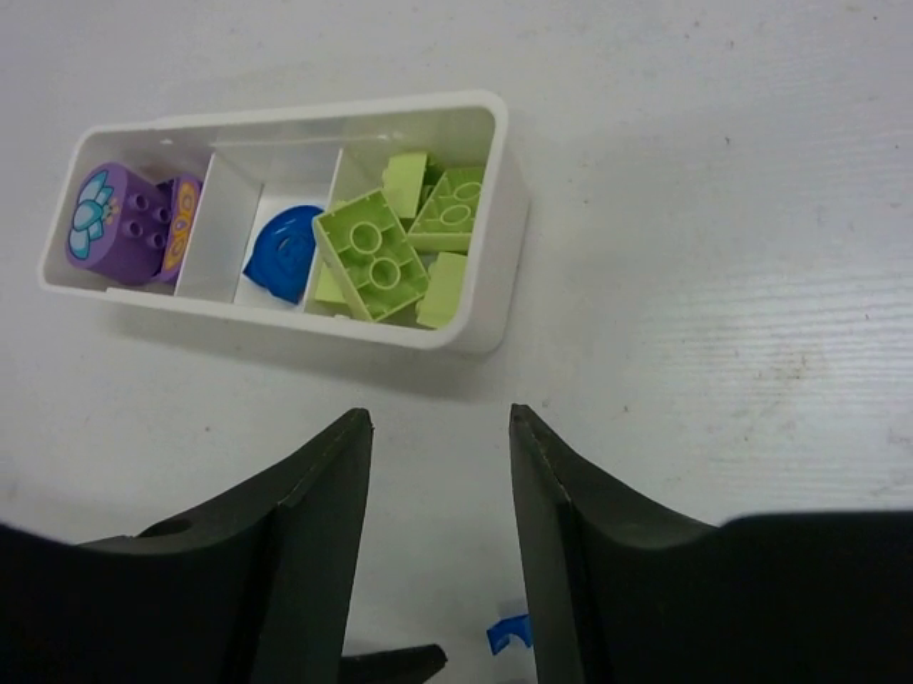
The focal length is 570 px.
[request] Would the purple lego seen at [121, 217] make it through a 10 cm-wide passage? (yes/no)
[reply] Yes.
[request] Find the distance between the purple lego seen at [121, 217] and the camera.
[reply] 29.8 cm.
